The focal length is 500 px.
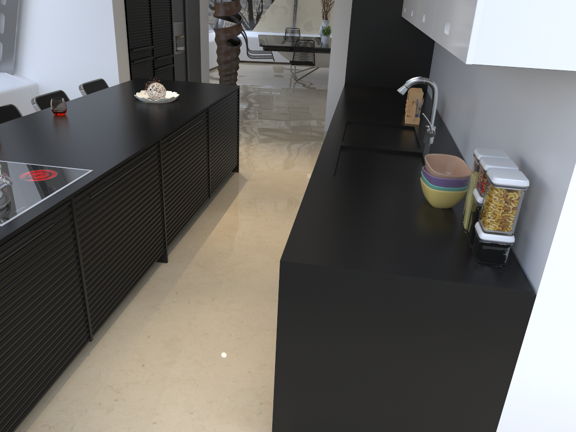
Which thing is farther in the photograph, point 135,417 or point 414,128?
point 414,128

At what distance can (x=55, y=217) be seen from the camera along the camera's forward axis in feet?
6.62

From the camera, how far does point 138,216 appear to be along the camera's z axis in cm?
280

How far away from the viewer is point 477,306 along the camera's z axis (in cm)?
161

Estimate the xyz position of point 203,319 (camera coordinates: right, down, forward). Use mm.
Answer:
(-466, 572, 2762)

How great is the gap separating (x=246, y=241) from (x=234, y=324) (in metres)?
1.00

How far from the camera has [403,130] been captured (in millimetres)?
3468

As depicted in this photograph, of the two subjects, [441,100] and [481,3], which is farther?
[441,100]

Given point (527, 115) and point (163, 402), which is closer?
point (527, 115)

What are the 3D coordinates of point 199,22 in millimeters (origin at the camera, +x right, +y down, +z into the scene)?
(-1303, -2851, 7339)

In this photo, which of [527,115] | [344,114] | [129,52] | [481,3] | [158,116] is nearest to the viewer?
[481,3]

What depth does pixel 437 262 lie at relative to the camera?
170cm

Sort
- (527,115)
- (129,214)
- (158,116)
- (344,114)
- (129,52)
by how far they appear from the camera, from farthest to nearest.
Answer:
1. (129,52)
2. (344,114)
3. (158,116)
4. (129,214)
5. (527,115)

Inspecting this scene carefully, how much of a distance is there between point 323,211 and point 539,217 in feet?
2.62

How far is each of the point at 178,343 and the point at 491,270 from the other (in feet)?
5.26

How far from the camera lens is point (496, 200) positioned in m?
1.60

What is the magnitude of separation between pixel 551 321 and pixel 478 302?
24 centimetres

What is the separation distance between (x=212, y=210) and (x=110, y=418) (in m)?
2.22

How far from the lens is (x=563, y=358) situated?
168 centimetres

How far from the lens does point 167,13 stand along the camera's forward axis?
6.31 metres

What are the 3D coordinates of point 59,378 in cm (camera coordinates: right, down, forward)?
(-105, 75, 230)

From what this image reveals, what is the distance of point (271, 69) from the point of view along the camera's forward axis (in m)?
11.8

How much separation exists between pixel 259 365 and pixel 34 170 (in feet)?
4.63
